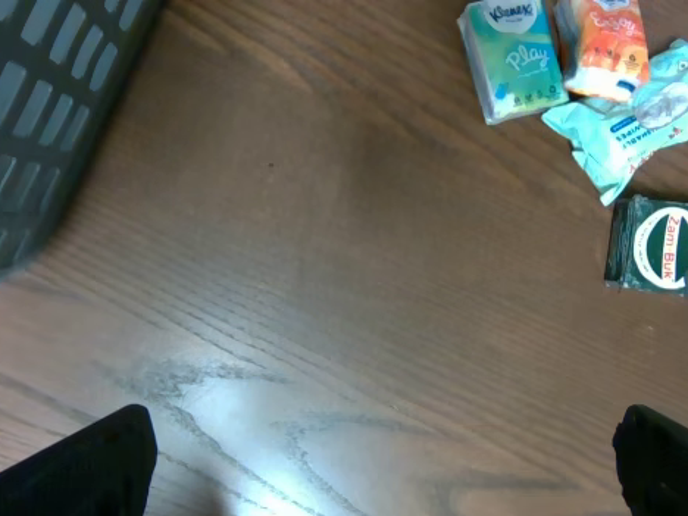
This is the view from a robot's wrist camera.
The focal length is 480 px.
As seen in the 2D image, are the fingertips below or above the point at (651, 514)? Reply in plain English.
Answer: The fingertips appear above the point at (651, 514) in the 2D image.
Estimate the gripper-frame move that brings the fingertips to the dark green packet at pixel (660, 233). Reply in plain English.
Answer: Measured from the fingertips in the gripper frame, the dark green packet at pixel (660, 233) lies 7.5 inches right, 2.0 inches down and 9.0 inches forward.
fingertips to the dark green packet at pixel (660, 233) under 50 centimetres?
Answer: Yes
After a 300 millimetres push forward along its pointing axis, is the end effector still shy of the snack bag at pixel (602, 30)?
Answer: No
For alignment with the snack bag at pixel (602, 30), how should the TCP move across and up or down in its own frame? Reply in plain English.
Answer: The sideways and vertical offset from the gripper's axis to the snack bag at pixel (602, 30) is 5.3 inches right and 2.9 inches up.
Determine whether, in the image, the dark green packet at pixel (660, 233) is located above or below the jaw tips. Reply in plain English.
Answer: In the image, the dark green packet at pixel (660, 233) is above the jaw tips.
